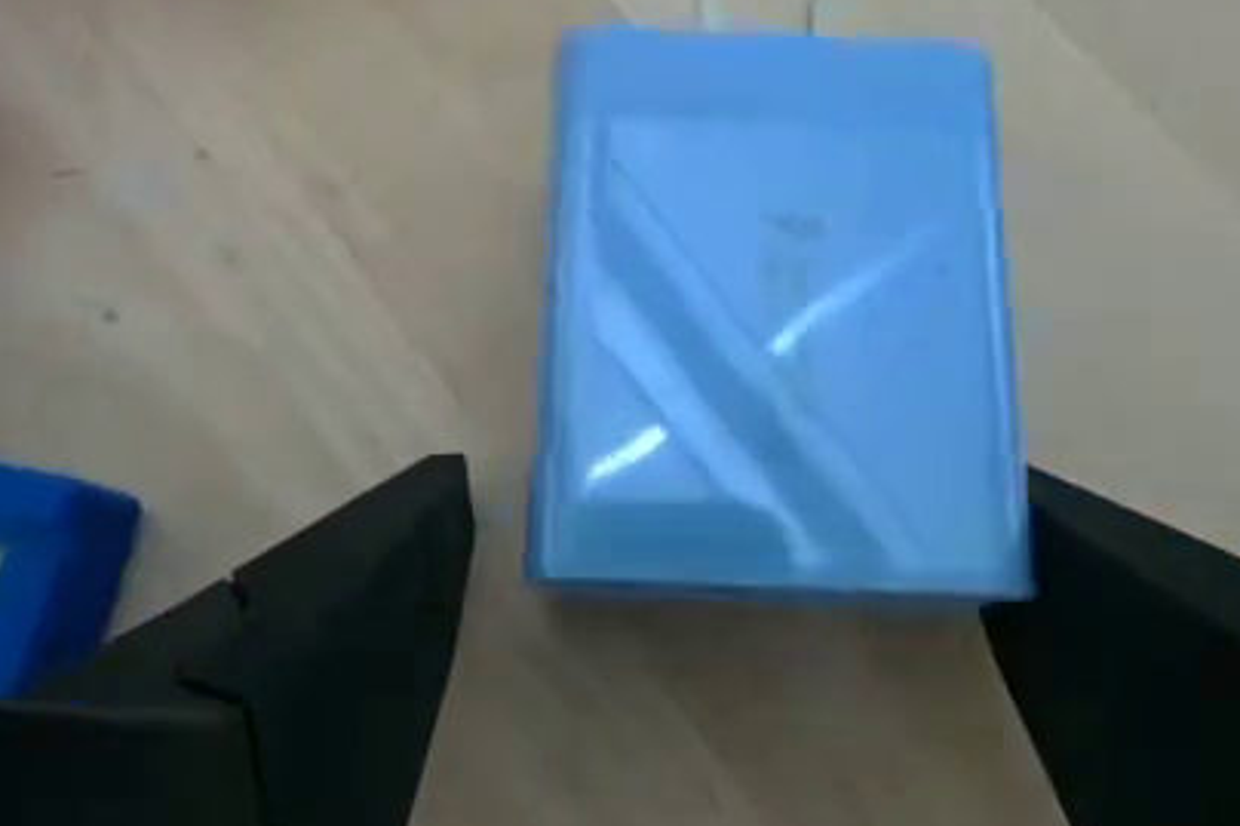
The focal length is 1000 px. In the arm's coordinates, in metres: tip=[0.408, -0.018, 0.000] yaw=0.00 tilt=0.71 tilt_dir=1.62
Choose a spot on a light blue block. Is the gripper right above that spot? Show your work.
Light blue block: pixel (781, 320)
Going straight down, the gripper lands at: (710, 487)
Offset right in the image ≈ 0.005 m
Offset up in the image ≈ 0.009 m
Image right, in the arm's axes = (cos(yaw), sin(yaw)) = (cos(0.00), sin(0.00)) = (1.000, 0.000)
Image up, in the arm's axes = (-sin(yaw), cos(yaw)) = (0.000, 1.000)
Move = offset right · image right + offset up · image up = 0.005 · (1.000, 0.000) + 0.009 · (0.000, 1.000) = (0.005, 0.009) m
New position = tip + move = (0.408, -0.018) + (0.005, 0.009) = (0.413, -0.009) m
Length of the move = √(0.005² + 0.009²) = 0.010 m
Lined up (within 0.02 m)? 0.010 < 0.02, so yes
